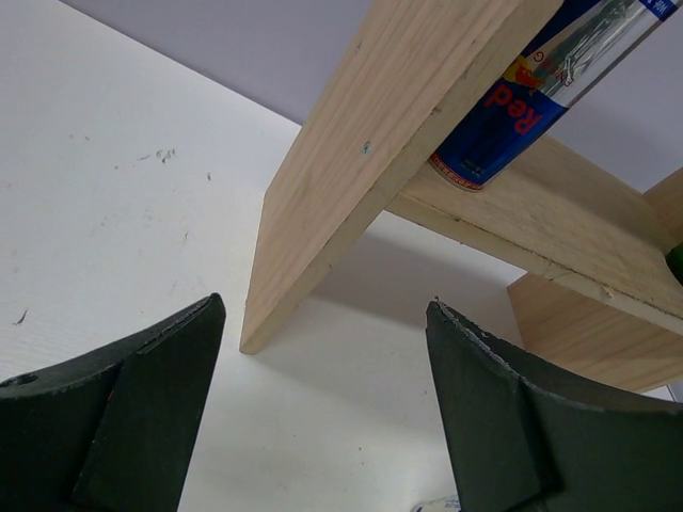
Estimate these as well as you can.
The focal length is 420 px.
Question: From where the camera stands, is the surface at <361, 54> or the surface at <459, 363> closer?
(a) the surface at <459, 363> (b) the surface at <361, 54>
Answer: a

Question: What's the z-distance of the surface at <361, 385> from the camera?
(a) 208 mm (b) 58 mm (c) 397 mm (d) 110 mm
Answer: c

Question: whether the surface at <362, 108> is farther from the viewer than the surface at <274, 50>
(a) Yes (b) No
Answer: b

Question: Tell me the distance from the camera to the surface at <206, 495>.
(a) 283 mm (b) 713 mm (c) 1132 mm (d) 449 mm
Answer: a

